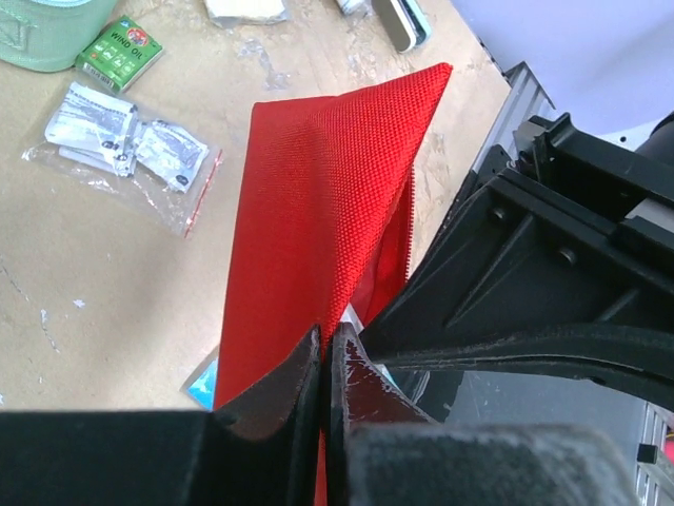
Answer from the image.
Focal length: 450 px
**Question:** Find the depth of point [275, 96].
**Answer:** 44.7 centimeters

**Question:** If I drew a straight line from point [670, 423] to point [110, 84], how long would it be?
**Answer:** 94.2 centimeters

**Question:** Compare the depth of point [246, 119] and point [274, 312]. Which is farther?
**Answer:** Point [246, 119]

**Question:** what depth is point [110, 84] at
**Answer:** 35.0 centimeters

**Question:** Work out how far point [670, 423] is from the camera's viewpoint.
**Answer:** 74.3 centimeters

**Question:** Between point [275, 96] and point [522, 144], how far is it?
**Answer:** 34.3 centimeters

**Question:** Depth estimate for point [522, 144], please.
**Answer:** 14.7 centimeters

